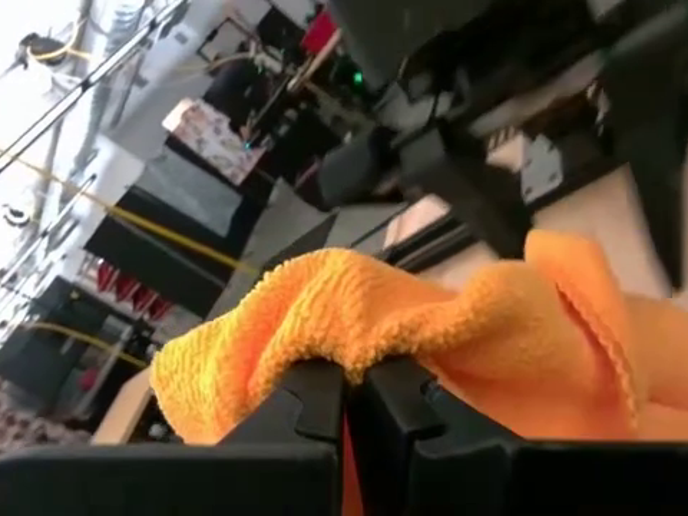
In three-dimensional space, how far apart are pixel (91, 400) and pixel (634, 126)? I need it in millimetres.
2757
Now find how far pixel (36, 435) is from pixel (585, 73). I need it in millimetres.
4236
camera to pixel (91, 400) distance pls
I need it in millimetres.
2364
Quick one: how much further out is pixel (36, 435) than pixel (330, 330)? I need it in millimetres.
3246
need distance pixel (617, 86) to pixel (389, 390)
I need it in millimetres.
146
